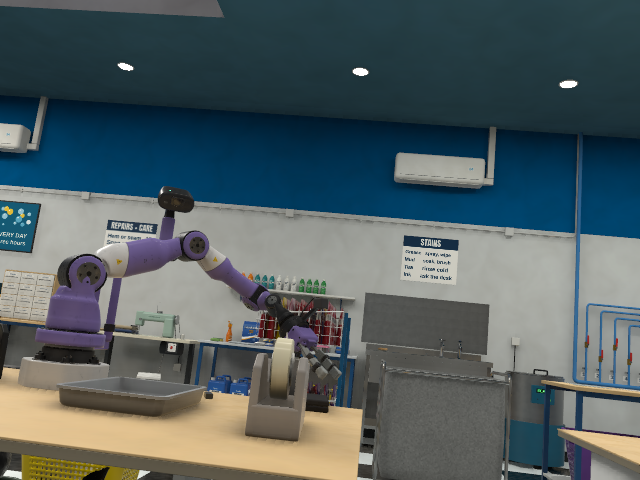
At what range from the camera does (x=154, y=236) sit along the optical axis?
658.7 centimetres

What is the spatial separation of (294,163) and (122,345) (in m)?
2.788

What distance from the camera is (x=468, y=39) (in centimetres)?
473.3

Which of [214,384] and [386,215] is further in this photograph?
[386,215]

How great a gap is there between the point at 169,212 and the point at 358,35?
12.428ft

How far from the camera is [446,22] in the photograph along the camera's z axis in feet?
14.847

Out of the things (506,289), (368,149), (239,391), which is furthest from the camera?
(368,149)

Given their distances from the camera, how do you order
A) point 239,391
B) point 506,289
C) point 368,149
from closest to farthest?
point 239,391
point 506,289
point 368,149

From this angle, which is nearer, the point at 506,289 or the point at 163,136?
the point at 506,289

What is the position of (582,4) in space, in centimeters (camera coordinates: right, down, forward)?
(186.9, -167.7, 412.3)

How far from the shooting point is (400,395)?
3.619 metres

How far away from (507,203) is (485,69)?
1.700 metres

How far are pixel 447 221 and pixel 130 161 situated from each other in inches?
146.15

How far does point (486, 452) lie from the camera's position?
3.515 m

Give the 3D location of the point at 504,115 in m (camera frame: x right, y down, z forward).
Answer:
(1.950, -1.316, 6.119)

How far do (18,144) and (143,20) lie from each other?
9.035 ft

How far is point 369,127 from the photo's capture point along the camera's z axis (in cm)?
661.8

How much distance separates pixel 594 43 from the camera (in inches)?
180.99

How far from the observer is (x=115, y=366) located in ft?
20.860

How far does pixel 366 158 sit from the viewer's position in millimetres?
6554

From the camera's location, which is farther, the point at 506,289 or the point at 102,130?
the point at 102,130

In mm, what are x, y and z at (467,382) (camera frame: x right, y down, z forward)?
(918, 887, 3604)

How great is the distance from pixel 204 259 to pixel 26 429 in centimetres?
62.5
